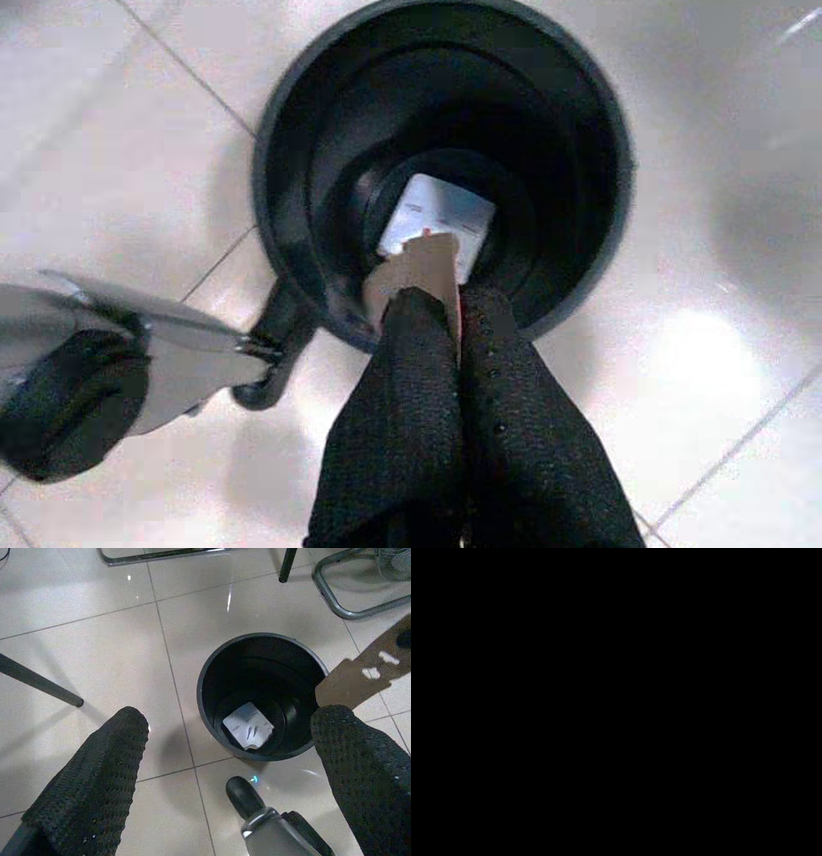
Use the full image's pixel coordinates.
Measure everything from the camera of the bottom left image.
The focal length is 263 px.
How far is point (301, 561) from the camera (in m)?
0.877
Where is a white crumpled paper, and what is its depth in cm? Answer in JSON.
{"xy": [248, 726], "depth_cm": 68.1}
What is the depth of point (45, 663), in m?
0.783
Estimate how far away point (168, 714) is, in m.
0.723
